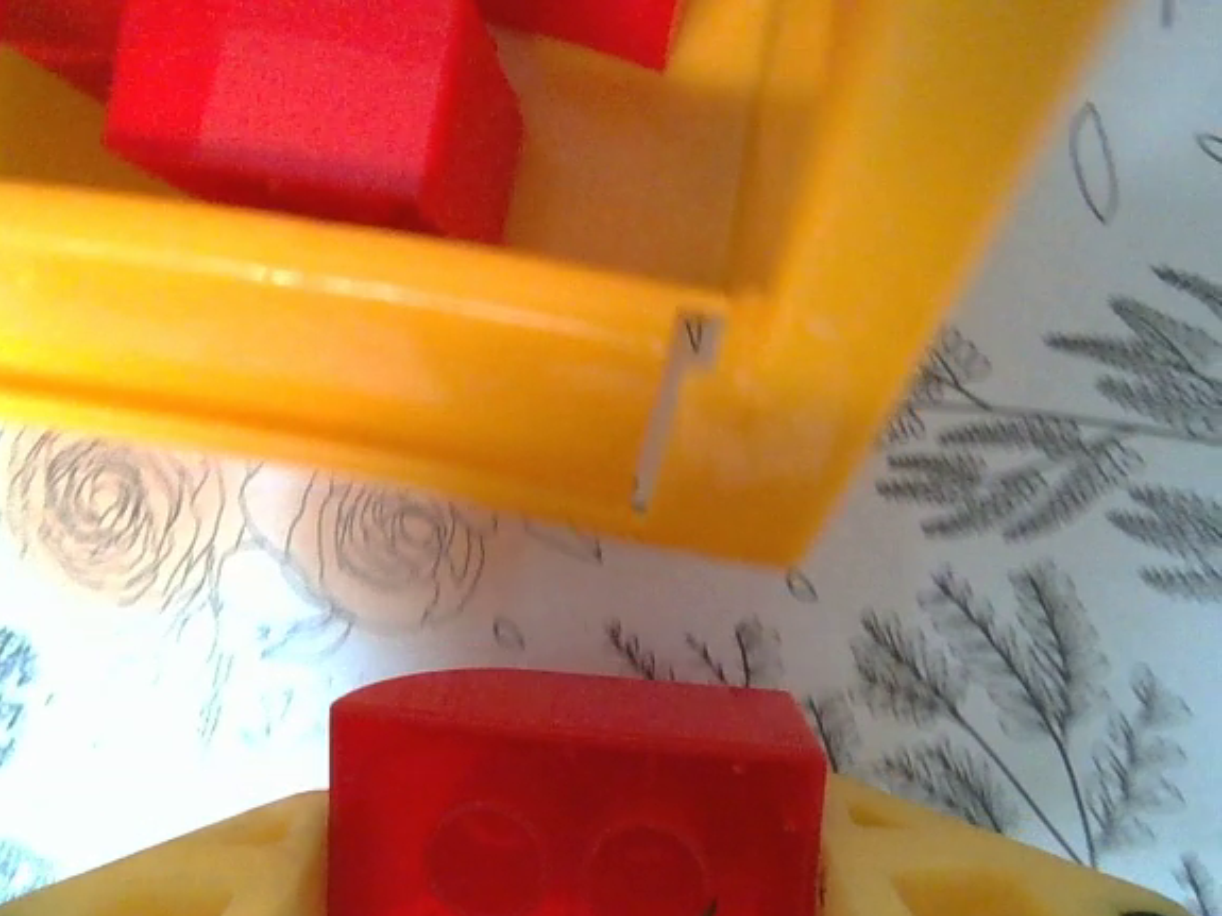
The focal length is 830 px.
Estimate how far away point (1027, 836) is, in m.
0.102
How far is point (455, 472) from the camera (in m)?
0.074
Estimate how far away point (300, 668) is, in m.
0.114
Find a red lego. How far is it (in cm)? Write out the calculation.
Position in the image: (557, 844)
Endpoints: (330, 840), (817, 854)
Size in pixels = √((817 − 330)² + (854 − 840)²) = 487 px
Physical size ≈ 4.5 cm
Distance = focal length × physical size / size in pixels = 830 × 4.5 / 487 = 7.7 cm
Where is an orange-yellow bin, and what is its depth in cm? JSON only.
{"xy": [800, 190], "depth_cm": 4.6}
